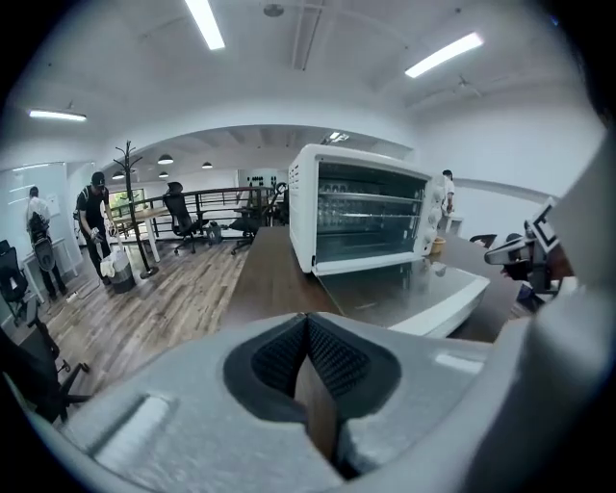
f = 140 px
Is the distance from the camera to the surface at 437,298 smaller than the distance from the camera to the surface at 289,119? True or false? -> True
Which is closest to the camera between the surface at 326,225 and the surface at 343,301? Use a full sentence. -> Between the surface at 326,225 and the surface at 343,301, the one more in the foreground is the surface at 343,301.
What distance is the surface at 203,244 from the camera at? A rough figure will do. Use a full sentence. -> The surface at 203,244 lies at roughly 242 cm from the camera.
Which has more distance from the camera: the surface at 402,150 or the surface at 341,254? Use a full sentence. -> For the surface at 341,254 versus the surface at 402,150, the deeper object is the surface at 402,150.
